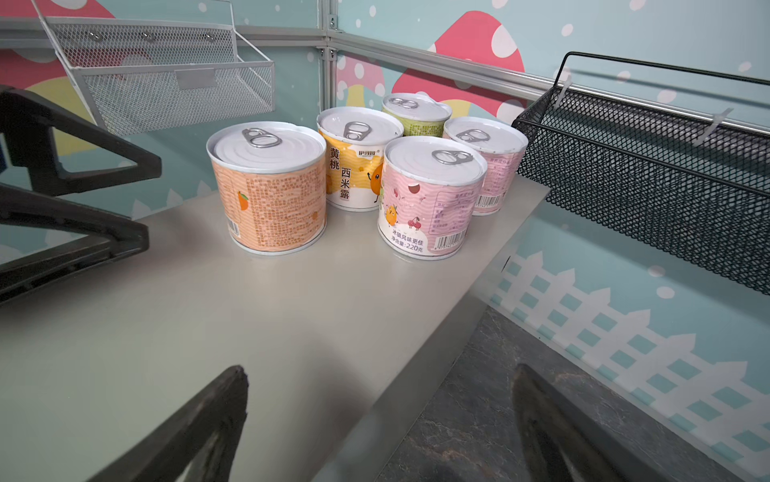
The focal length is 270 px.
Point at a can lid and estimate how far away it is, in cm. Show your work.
Location: (431, 159)
Edge pixels: (385, 152), (487, 168)
Size in the image = √((487 − 385)² + (168 − 152)²) = 103 px
Actual size ≈ 7.5 cm
Depth = focal length × actual size ÷ size in the image = 270 × 7.5 ÷ 103 = 19.7 cm
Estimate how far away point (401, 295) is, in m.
0.179
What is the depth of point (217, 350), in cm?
14.0
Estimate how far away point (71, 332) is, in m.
0.138
